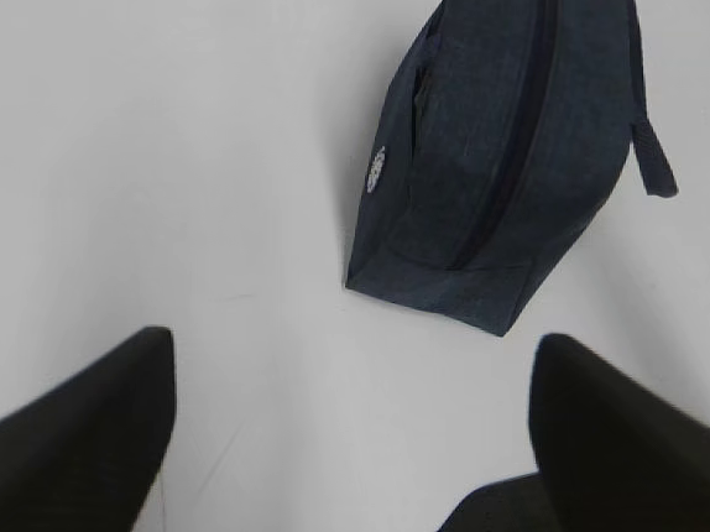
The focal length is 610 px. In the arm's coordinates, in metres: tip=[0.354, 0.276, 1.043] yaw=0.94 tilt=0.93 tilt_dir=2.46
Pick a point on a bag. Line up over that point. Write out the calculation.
Bag: pixel (513, 114)
Where the gripper would land: (317, 525)
Offset right in the picture ≈ 0.091 m
Offset up in the picture ≈ 0.173 m
Picture right, in the arm's axes = (cos(yaw), sin(yaw)) = (cos(0.94), sin(0.94)) = (0.590, 0.808)
Picture up, in the arm's axes = (-sin(yaw), cos(yaw)) = (-0.808, 0.590)
Move = offset right × picture right + offset up × picture up = 0.091 × (0.590, 0.808) + 0.173 × (-0.808, 0.590) = (-0.086, 0.176) m
Target = tip + move = (0.354, 0.276) + (-0.086, 0.176) = (0.268, 0.452) m
Length of the move = √((-0.086)² + 0.176²) = 0.196 m
Lined up before the move (within 0.02 m)? 0.196 ≥ 0.02, so no
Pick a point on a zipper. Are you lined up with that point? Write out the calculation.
Zipper: pixel (541, 56)
Where the gripper would land: (317, 525)
Offset right in the picture ≈ 0.106 m
Offset up in the picture ≈ 0.204 m
Picture right, in the arm's axes = (cos(yaw), sin(yaw)) = (cos(0.94), sin(0.94)) = (0.590, 0.808)
Picture up, in the arm's axes = (-sin(yaw), cos(yaw)) = (-0.808, 0.590)
Move = offset right × picture right + offset up × picture up = 0.106 × (0.590, 0.808) + 0.204 × (-0.808, 0.590) = (-0.102, 0.206) m
Target = tip + move = (0.354, 0.276) + (-0.102, 0.206) = (0.252, 0.482) m
Length of the move = √((-0.102)² + 0.206²) = 0.230 m
Lined up (within 0.02 m)? 0.230 ≥ 0.02, so no
